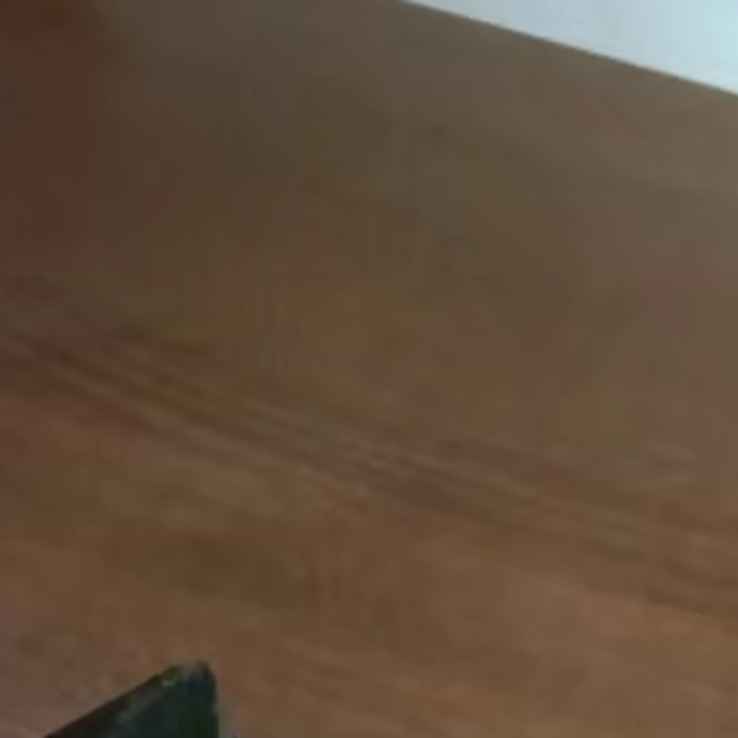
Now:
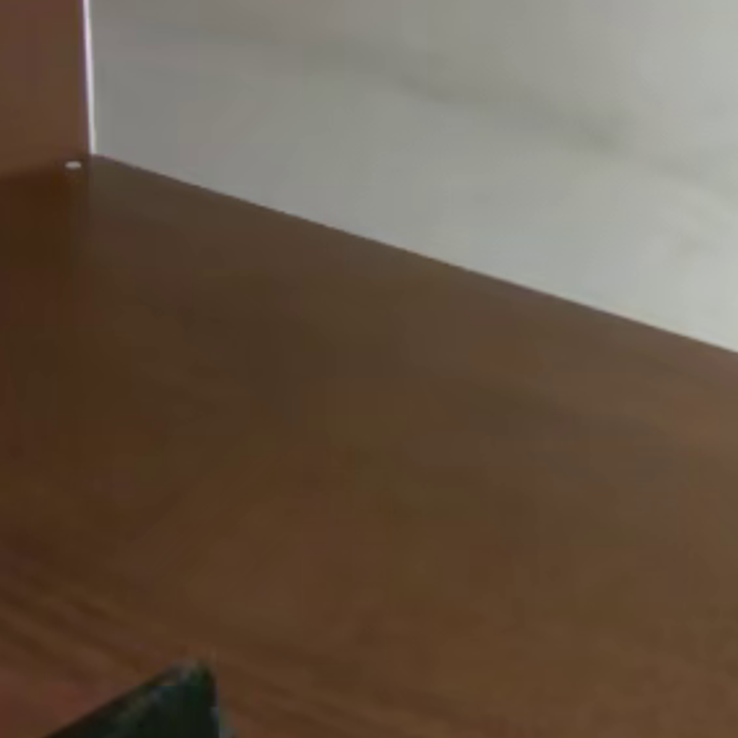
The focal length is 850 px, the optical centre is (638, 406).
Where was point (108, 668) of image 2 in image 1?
[181, 428]
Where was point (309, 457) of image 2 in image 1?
[353, 226]
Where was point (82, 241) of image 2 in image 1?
[94, 8]
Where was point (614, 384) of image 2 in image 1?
[664, 146]
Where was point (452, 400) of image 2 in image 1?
[495, 165]
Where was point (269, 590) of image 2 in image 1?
[327, 354]
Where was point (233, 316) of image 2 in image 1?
[261, 84]
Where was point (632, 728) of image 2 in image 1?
[690, 480]
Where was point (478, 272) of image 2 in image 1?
[514, 30]
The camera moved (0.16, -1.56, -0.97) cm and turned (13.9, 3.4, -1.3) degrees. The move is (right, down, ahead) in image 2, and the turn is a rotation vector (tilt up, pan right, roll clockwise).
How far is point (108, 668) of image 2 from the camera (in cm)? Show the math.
Match in image 1: (181, 428)
Lens distortion: too large to triangulate
Depth ~ 28.0 cm
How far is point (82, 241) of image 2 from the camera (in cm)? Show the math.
Match in image 1: (94, 8)
Lens distortion: too large to triangulate
Depth ~ 53.8 cm
